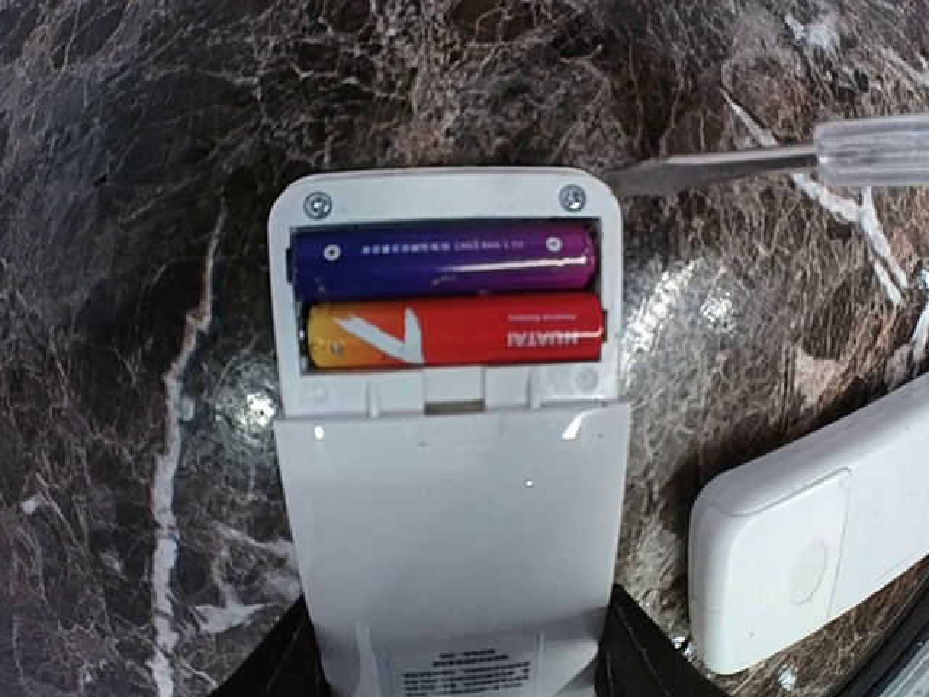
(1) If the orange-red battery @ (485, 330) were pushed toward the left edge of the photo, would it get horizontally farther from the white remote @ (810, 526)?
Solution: yes
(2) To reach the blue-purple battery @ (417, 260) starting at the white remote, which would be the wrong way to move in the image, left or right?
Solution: right
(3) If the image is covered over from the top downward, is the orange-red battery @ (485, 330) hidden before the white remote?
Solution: yes
